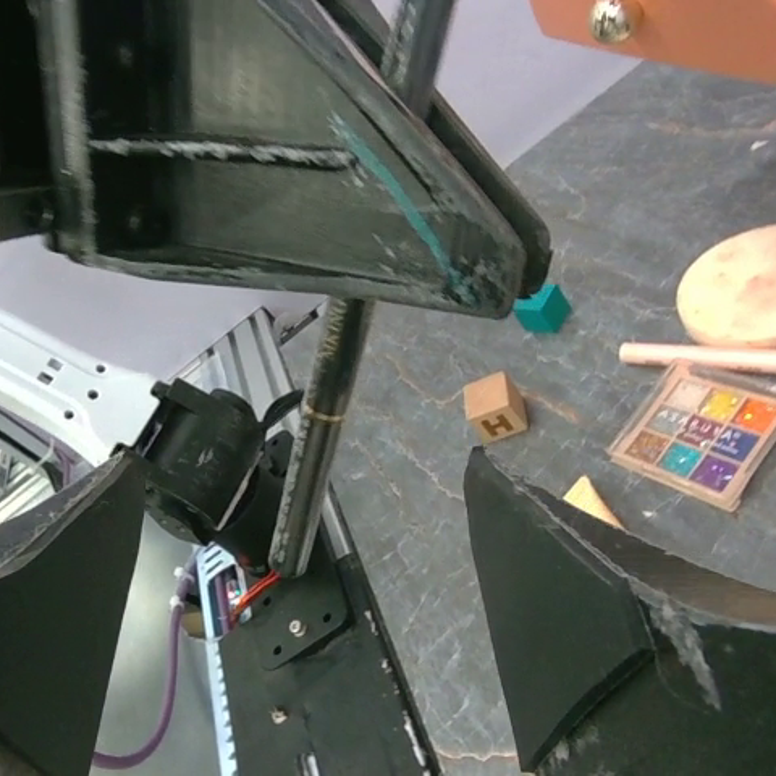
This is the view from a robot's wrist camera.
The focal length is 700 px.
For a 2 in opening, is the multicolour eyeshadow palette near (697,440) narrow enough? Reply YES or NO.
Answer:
NO
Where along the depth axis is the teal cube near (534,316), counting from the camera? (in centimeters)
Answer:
47.9 cm
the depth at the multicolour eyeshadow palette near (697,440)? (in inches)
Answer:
14.4 in
